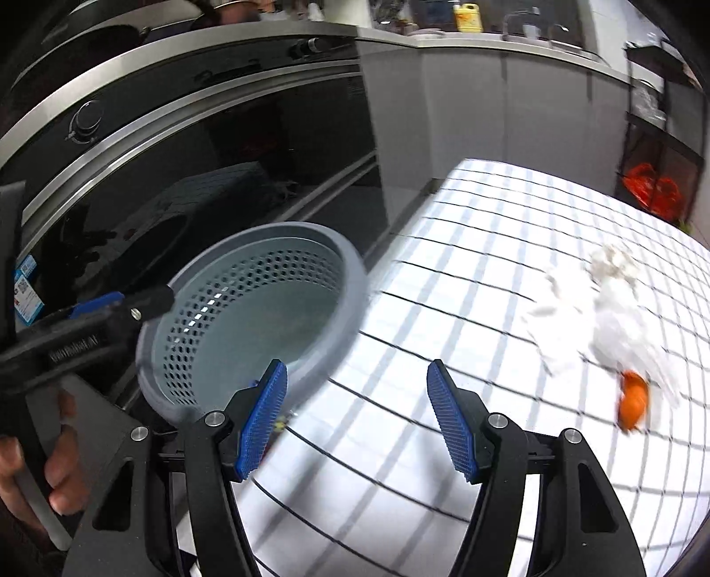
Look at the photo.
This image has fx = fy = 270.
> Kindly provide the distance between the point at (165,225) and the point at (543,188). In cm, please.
59.4 cm
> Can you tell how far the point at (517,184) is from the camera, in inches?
14.1 in
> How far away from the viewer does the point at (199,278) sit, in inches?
12.9 in
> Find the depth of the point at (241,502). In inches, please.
5.3 in
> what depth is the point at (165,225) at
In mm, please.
324 mm
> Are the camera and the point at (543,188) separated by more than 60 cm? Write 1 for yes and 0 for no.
0
